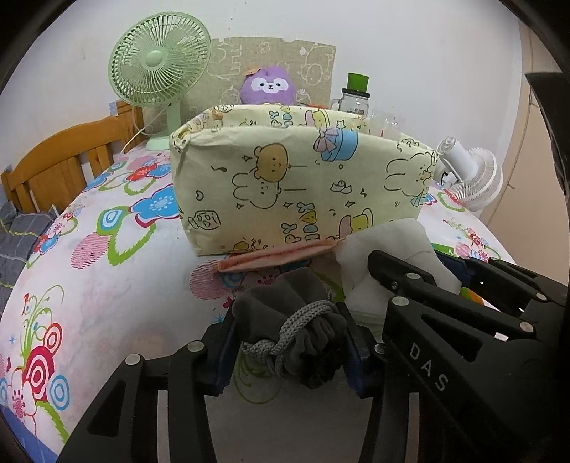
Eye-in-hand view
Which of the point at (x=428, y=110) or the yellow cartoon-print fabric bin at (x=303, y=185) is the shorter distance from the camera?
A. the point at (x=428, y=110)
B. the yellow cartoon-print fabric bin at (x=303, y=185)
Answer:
B
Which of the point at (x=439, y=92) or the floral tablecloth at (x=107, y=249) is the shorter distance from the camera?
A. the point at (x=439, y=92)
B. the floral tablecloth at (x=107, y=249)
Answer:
B
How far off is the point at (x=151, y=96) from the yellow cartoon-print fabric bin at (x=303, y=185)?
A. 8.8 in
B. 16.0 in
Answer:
B
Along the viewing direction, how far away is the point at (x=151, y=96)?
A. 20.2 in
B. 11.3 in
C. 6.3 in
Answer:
B
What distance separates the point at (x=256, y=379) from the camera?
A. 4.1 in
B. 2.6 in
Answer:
A
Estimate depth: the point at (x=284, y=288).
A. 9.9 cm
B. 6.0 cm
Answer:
A
